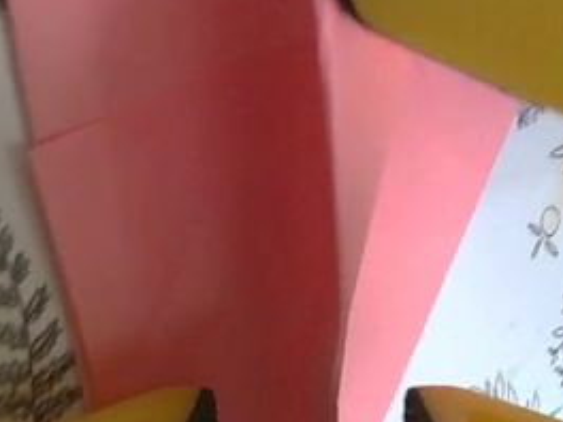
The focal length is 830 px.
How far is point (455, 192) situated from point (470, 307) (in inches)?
0.80

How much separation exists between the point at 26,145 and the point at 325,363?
0.041 metres

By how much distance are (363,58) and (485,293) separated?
2.66 inches

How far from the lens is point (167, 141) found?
87 millimetres

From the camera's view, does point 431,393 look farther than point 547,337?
No

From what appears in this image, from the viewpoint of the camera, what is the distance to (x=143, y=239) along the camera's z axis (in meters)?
0.090

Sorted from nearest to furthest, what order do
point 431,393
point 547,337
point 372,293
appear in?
point 431,393 → point 372,293 → point 547,337

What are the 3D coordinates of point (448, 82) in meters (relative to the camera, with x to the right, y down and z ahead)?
(0.025, -0.019, 0.120)

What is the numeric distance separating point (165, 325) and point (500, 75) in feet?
0.160

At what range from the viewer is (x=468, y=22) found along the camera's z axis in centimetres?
6.3

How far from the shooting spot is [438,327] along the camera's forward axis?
0.130m

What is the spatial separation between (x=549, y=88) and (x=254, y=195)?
1.48 inches

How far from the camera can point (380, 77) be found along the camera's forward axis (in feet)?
0.276

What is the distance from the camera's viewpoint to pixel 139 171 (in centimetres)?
8.8

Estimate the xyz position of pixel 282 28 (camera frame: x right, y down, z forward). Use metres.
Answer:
(0.000, -0.018, 0.080)

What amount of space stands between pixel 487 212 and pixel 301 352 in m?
0.052

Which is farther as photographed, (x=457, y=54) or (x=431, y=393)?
(x=431, y=393)

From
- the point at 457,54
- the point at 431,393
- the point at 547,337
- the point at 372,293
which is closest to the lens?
the point at 457,54

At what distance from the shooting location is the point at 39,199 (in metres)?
0.085

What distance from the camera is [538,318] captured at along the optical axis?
14.9cm

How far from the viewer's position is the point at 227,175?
88 millimetres

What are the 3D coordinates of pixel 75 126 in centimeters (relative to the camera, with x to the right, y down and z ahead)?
(-2.1, -0.9, 8.4)
